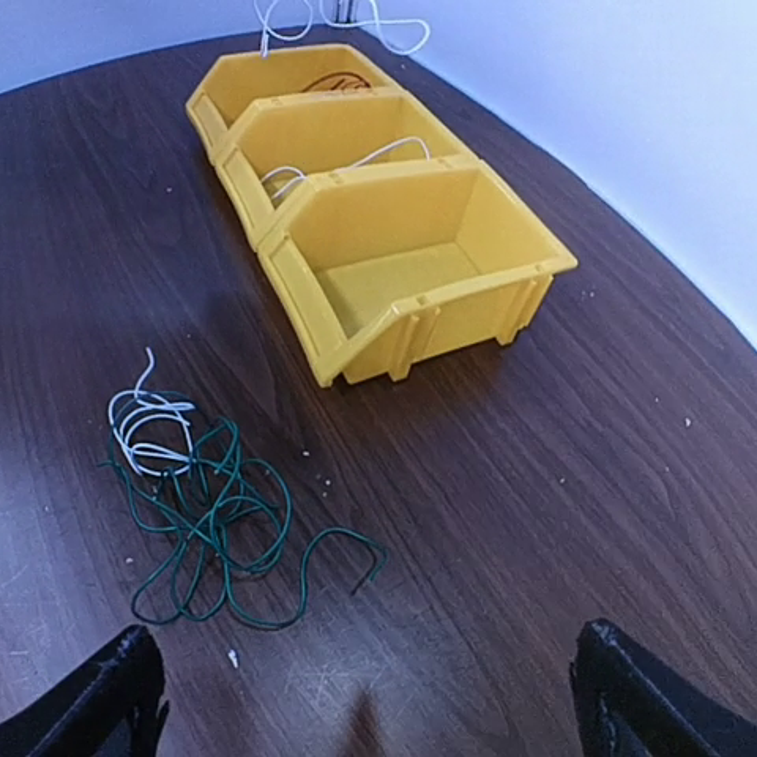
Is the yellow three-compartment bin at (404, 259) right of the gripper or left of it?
I'd say right.
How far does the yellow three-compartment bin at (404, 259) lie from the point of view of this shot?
Looks like 41.5 cm.
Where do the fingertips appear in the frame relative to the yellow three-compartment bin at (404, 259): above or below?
In the frame, the fingertips are below the yellow three-compartment bin at (404, 259).
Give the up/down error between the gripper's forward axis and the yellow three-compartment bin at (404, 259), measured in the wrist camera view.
0.5 cm up.
